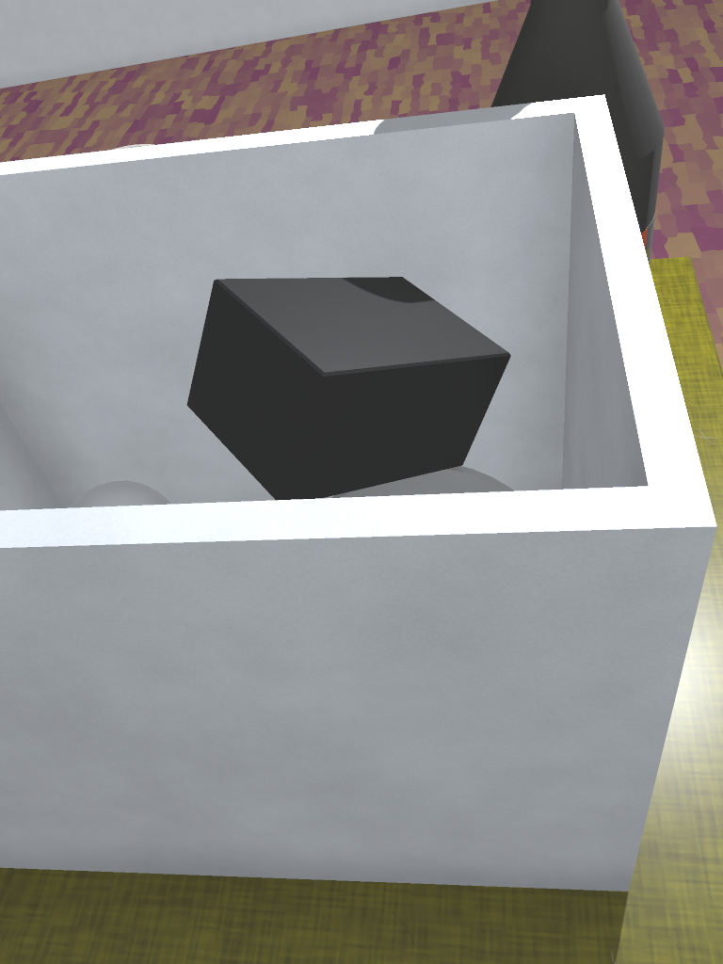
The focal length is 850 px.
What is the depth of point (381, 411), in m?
0.266
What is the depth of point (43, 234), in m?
0.351
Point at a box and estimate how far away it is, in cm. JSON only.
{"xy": [340, 381], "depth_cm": 24.4}
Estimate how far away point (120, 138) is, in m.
2.983
